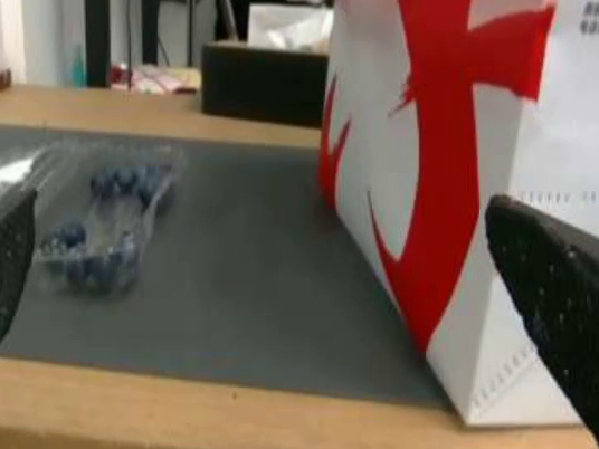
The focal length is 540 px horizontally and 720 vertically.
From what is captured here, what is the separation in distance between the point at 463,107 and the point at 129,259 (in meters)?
0.22

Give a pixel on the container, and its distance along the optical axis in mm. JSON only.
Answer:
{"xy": [101, 227], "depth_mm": 441}

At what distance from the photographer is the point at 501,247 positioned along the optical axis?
0.12m

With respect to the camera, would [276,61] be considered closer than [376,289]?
No

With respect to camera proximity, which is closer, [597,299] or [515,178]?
[597,299]

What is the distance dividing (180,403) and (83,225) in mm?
206

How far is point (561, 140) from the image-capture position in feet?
0.86

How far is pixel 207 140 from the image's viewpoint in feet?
2.20

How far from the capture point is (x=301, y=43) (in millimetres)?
764

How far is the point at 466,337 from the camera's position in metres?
0.29

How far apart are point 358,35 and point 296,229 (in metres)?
0.14

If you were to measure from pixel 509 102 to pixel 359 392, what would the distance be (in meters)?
0.14

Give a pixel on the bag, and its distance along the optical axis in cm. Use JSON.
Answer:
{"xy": [523, 58], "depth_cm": 24.9}

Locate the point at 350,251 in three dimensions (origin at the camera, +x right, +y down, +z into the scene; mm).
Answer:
(39, 17, 457)

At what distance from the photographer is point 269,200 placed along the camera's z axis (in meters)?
0.53

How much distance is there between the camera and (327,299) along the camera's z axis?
1.281 ft

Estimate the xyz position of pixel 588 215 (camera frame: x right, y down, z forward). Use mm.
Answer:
(133, -4, 277)

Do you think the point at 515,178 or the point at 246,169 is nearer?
the point at 515,178

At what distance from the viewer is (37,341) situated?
31.6 centimetres
